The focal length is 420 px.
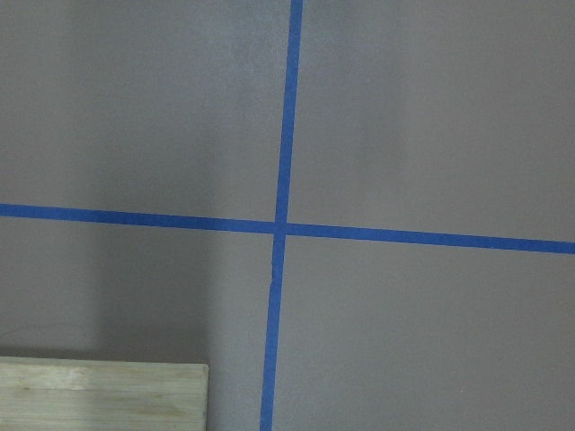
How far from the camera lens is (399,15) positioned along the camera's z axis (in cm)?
35.7

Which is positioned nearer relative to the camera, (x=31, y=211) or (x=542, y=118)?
(x=31, y=211)

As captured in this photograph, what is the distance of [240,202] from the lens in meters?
0.347

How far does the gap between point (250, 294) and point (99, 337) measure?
0.418 feet

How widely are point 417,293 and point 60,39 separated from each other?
36.6 centimetres

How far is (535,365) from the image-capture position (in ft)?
1.170

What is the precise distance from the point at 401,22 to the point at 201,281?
0.278 metres

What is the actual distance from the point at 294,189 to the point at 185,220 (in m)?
0.094

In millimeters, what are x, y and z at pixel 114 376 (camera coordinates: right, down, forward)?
(-135, 126, 322)

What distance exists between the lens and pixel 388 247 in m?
0.353

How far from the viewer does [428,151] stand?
0.356m

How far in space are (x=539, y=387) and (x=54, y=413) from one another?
398mm

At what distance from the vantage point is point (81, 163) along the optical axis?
0.342 meters

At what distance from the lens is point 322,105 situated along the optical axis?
352mm

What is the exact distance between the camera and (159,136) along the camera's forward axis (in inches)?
13.59

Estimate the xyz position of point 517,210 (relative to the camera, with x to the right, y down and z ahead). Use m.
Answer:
(0.198, -0.003, 0.359)

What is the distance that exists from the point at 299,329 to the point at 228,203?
0.121 meters

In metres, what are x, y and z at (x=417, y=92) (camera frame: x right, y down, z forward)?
(0.110, -0.104, 0.356)

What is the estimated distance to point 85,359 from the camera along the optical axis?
1.110ft
